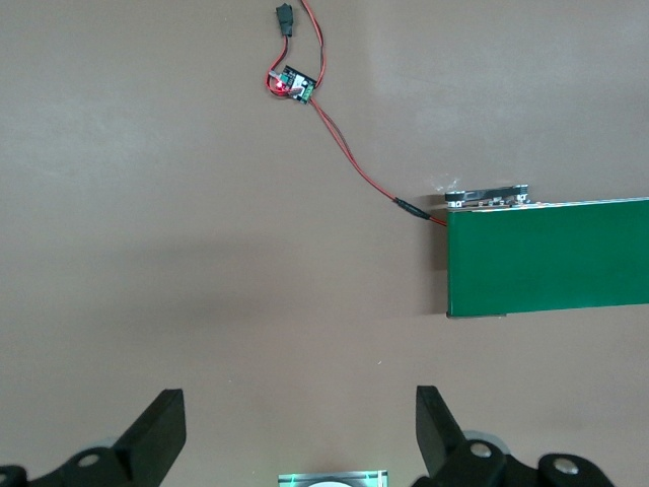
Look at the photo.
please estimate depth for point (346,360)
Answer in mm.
647 millimetres.
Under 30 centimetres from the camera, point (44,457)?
No.
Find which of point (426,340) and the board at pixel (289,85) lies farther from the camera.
Point (426,340).
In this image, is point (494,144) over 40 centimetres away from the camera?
Yes.
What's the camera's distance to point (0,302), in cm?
63.4 centimetres.
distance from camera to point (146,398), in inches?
26.3 inches.
